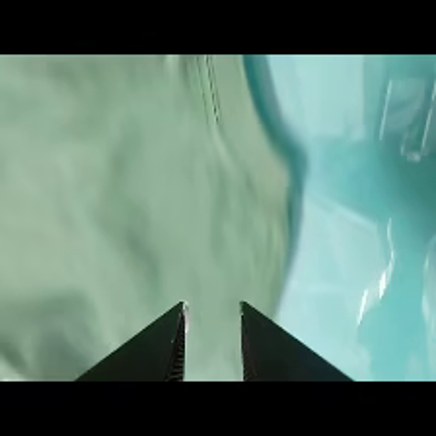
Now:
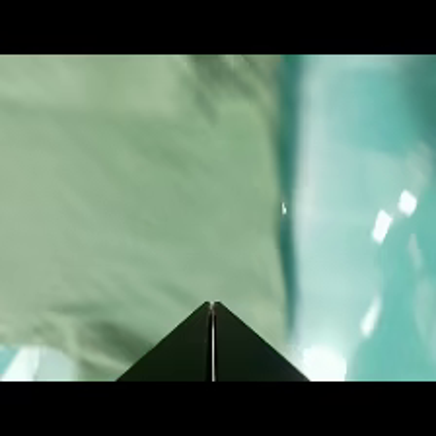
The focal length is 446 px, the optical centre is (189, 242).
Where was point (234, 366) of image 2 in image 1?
on the gripper
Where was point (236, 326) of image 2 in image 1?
on the gripper
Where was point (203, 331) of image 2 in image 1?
on the gripper
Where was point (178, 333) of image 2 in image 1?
on the gripper
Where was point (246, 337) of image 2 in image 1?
on the gripper
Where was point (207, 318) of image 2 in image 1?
on the gripper
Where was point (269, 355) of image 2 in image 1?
on the gripper
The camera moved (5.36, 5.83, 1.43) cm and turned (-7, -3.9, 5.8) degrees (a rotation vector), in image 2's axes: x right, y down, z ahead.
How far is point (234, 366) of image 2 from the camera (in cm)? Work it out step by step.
Match in image 1: it moves with the camera, so can't triangulate
Depth by eye ≈ 11.2 cm
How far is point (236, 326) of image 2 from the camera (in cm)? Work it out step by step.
Match in image 1: it moves with the camera, so can't triangulate
Depth by eye ≈ 13.7 cm
